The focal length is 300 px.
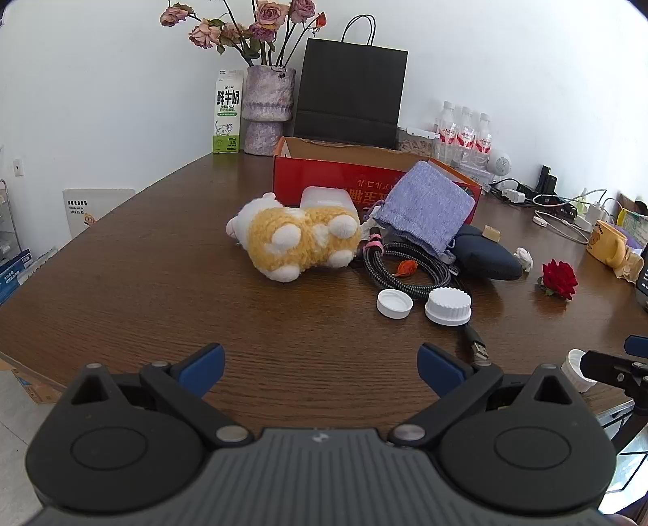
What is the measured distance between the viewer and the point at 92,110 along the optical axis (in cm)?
74.6

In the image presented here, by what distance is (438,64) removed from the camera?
680 mm

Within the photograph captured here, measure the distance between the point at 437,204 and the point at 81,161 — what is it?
1.243m

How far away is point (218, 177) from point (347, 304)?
0.417m

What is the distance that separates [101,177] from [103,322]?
1.038 metres

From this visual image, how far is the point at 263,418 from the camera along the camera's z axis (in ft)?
0.511

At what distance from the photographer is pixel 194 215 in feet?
1.237

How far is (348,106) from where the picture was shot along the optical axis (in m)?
0.677

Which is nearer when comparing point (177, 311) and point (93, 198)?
point (177, 311)

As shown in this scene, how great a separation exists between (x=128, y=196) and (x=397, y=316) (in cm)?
107.5

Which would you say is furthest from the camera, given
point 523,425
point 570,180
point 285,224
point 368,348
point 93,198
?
point 93,198

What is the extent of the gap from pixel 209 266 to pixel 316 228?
11.0 cm

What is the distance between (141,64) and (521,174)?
132.2 cm

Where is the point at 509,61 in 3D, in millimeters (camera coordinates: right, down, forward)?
(584, -656, 636)

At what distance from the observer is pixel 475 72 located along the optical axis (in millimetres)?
676

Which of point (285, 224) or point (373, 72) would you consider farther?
point (373, 72)

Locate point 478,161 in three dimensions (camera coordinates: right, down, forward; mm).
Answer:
(464, -328, 773)

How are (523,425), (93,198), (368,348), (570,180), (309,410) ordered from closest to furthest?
(523,425) < (309,410) < (368,348) < (570,180) < (93,198)

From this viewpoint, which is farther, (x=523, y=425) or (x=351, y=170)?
(x=351, y=170)

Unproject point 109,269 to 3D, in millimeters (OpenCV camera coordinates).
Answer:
(-217, -2, 254)

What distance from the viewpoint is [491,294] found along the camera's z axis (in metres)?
0.294

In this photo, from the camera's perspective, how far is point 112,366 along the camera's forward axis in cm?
16.3

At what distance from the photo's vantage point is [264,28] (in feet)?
1.627
